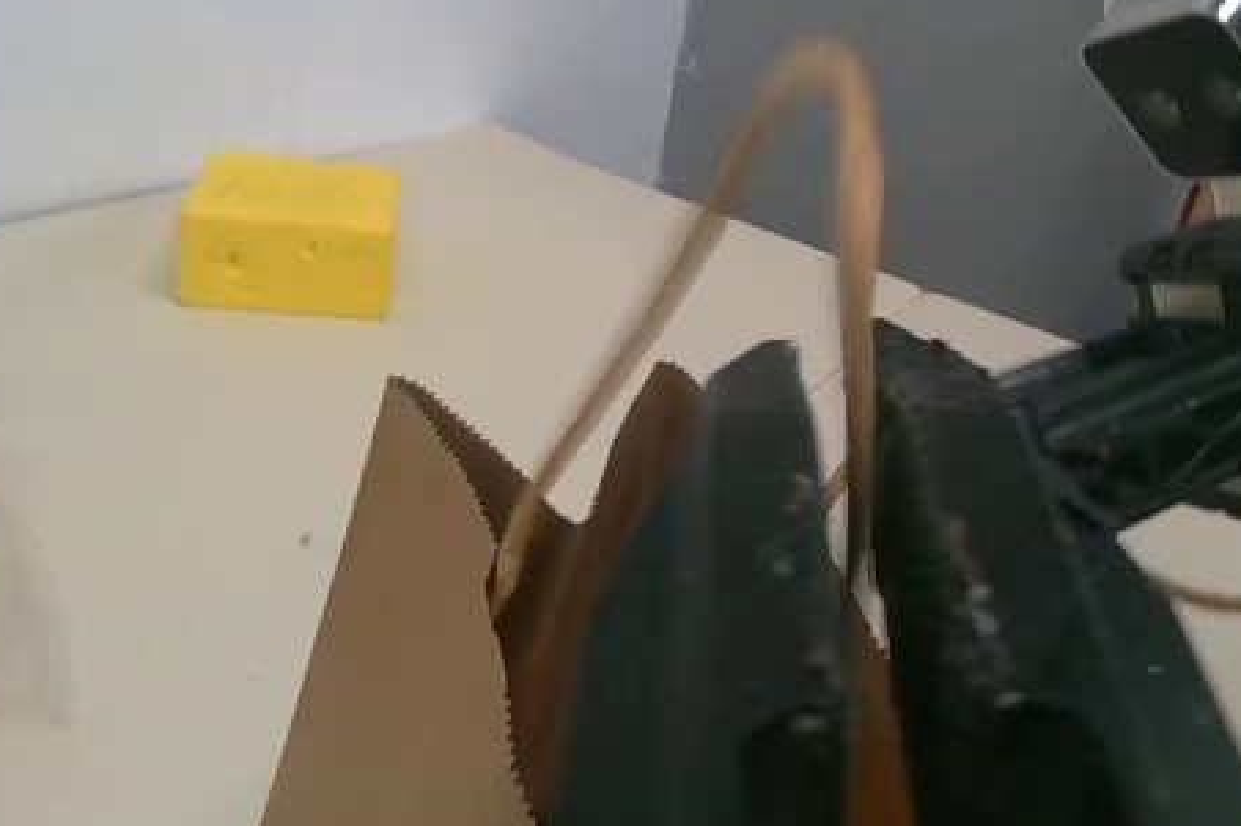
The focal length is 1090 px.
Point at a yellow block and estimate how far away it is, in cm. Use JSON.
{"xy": [278, 231], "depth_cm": 50.0}
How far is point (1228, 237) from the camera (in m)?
0.204
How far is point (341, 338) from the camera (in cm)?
50.7
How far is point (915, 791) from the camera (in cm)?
6.6
